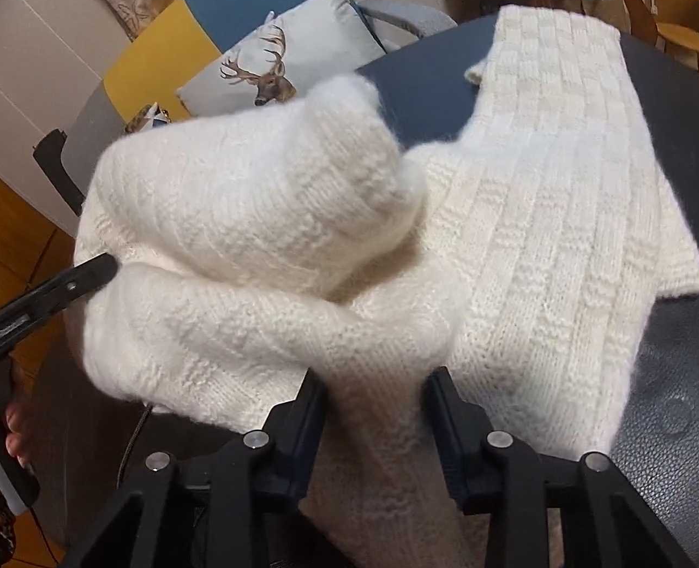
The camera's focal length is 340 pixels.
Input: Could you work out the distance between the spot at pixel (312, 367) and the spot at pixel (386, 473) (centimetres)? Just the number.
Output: 4.6
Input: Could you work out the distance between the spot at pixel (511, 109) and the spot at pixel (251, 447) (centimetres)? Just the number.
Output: 21.2
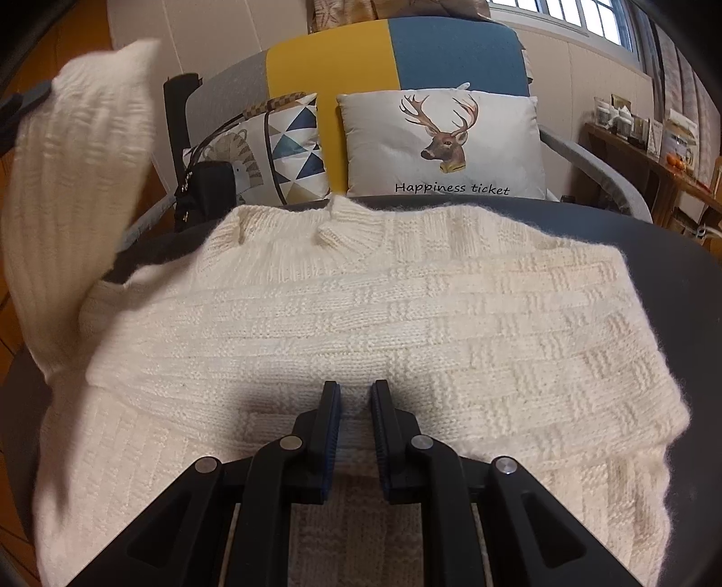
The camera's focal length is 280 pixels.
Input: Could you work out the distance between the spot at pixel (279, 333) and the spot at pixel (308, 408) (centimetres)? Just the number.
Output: 5.0
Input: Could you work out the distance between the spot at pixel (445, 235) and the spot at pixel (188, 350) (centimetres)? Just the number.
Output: 18.5
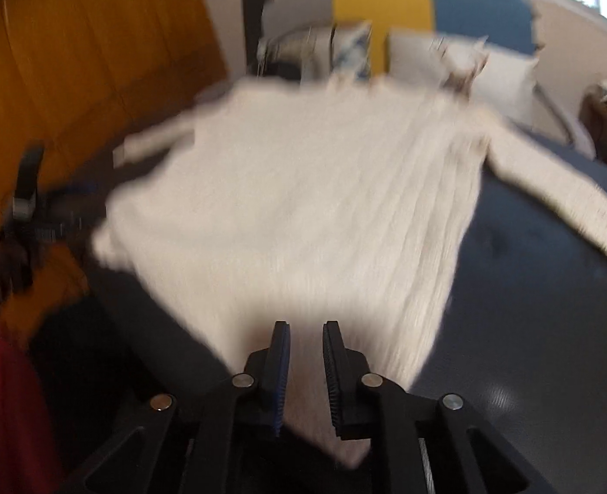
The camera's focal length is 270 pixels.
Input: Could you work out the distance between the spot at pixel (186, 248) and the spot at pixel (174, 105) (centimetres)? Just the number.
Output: 139.0
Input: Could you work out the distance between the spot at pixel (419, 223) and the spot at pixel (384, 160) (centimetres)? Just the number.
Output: 10.7
